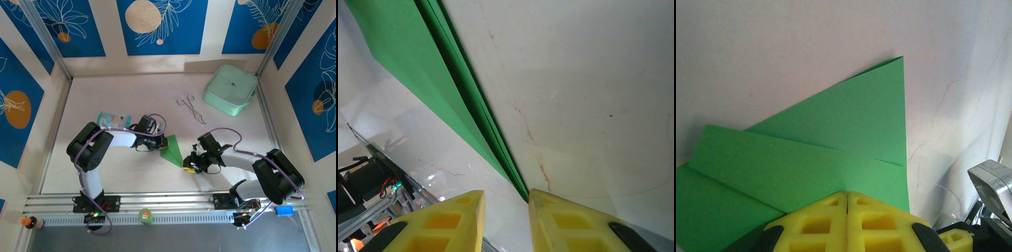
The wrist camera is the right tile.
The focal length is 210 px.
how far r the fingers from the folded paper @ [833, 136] around 0.034 meters
